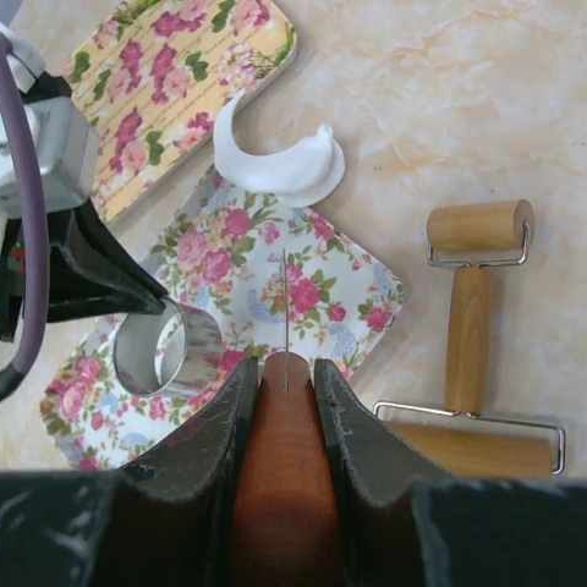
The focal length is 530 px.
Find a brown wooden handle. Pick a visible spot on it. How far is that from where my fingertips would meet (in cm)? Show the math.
Where the fingertips would meet: pixel (290, 370), depth ≈ 14.9 cm
Brown wooden handle: pixel (471, 281), depth ≈ 33.0 cm
Forward = object depth − fingertip depth = 33.0 − 14.9 = 18.1 cm
Right of the fingertips ≈ 10.8 cm
Down from the fingertips ≈ -3.0 cm
Distance = √(forward² + right² + down²) = √(18.1² + 10.8² + (-3.0)²) = 21.3 cm
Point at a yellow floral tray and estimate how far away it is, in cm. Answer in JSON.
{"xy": [176, 51], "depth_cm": 51.4}
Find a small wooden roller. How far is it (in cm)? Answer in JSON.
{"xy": [482, 226], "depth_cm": 32.3}
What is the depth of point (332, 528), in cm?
7.1
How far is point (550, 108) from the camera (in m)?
0.36
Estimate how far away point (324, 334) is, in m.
0.39
